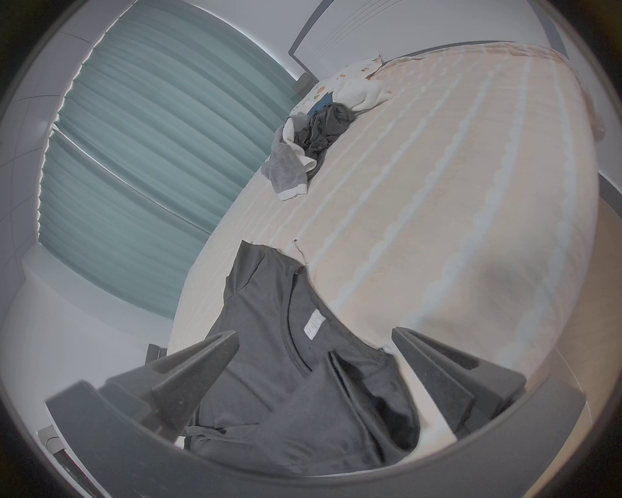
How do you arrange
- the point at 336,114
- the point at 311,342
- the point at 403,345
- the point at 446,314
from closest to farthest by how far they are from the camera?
1. the point at 403,345
2. the point at 446,314
3. the point at 311,342
4. the point at 336,114

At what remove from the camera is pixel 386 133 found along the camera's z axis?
27.4cm

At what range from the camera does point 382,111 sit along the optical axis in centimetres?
33.0

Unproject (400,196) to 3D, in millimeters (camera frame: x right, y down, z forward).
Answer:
(112, -66, 192)

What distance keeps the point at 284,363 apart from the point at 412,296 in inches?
6.65

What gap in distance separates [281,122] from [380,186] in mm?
1618

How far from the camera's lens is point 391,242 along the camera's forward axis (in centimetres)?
17.4

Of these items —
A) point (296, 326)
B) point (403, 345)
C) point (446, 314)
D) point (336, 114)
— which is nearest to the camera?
point (403, 345)

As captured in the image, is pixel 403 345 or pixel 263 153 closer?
pixel 403 345

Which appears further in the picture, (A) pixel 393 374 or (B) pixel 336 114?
(B) pixel 336 114

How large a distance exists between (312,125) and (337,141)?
0.083 metres

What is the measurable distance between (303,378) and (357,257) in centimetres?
15.4

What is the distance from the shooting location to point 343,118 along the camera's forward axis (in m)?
0.401

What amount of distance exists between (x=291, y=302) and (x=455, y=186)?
0.256 meters

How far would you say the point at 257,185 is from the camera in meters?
0.831

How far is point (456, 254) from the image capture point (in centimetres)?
11.8

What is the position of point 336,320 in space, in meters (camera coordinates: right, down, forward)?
(0.028, 0.077, 0.173)

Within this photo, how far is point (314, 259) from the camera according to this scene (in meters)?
0.249

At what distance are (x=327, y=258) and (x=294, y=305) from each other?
0.264 ft

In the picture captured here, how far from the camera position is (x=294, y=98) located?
127.4 centimetres

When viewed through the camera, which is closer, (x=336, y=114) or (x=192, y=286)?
(x=336, y=114)

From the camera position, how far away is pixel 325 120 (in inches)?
15.42

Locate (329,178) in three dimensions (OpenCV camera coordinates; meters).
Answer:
(0.039, -0.147, 0.336)
